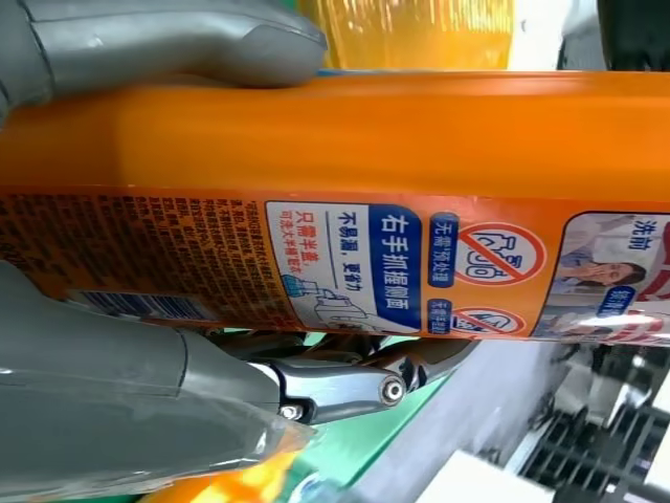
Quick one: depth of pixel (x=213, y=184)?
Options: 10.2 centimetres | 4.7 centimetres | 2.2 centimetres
10.2 centimetres
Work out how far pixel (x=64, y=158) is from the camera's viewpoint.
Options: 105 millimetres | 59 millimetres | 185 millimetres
105 millimetres
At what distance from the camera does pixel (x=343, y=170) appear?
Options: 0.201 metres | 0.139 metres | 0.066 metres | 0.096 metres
0.096 metres
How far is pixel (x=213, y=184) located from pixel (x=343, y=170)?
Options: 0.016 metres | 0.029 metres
0.029 metres
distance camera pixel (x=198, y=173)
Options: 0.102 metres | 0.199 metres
0.102 metres
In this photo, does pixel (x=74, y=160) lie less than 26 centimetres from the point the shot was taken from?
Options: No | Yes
Yes
